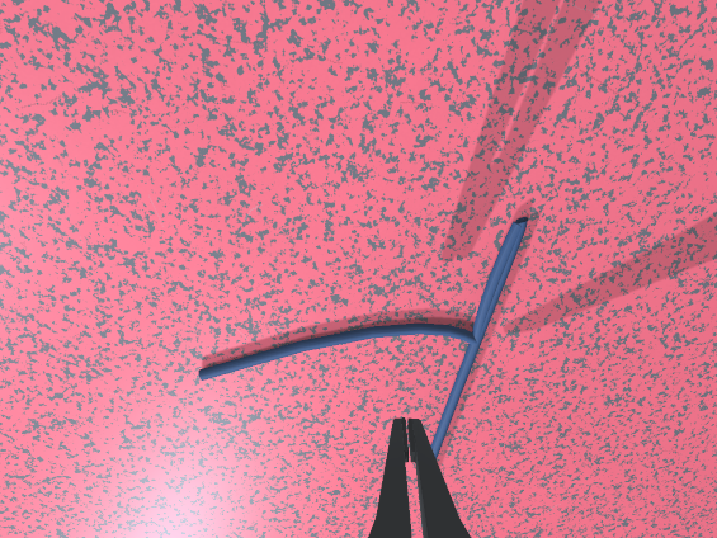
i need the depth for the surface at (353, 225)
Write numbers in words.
Sixteen centimetres.

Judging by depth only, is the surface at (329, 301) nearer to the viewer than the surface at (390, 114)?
Nope.

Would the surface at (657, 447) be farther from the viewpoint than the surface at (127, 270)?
Yep.

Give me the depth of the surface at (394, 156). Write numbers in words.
Fifteen centimetres.

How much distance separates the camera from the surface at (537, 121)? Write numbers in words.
Fifteen centimetres.

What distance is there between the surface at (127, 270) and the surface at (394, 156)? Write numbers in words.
Ten centimetres.

